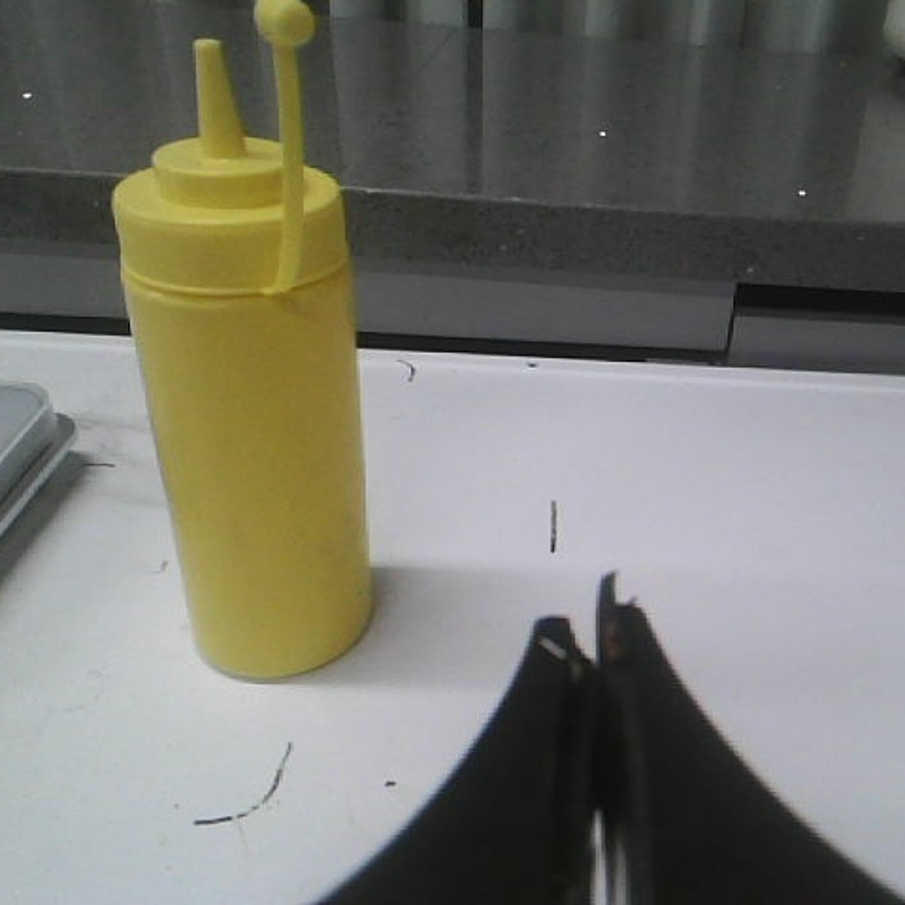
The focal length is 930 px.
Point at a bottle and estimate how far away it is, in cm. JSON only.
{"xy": [247, 396], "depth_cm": 26.0}
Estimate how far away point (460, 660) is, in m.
0.332
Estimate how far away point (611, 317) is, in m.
0.537
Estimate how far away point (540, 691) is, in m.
0.091
